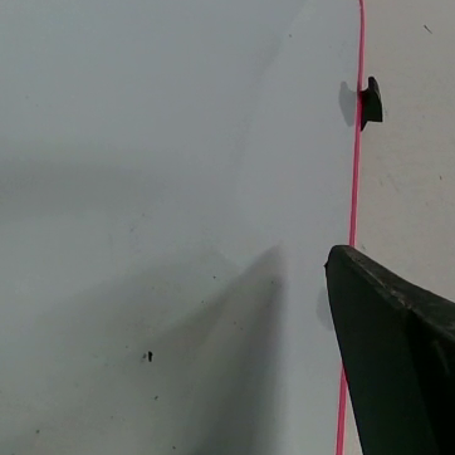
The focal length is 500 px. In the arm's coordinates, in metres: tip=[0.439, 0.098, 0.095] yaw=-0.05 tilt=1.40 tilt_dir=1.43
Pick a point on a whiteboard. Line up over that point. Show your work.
Whiteboard: at (67, 145)
Going straight down, the gripper lands at: (110, 317)
Offset right in the image ≈ -0.030 m
Offset up in the image ≈ 0.079 m
Image right, in the arm's axes = (cos(yaw), sin(yaw)) = (cos(-0.05), sin(-0.05)) = (0.999, -0.050)
Image up, in the arm's axes = (-sin(yaw), cos(yaw)) = (0.050, 0.999)
Move = offset right * image right + offset up * image up = -0.030 * (0.999, -0.050) + 0.079 * (0.050, 0.999) = (-0.026, 0.080) m
Target = tip + move = (0.439, 0.098) + (-0.026, 0.080) = (0.413, 0.178) m
Distance to move = sqrt((-0.026)^2 + 0.080^2) = 0.084 m
Lined up before the move (within 0.02 m)? 0.084 >= 0.02, so no
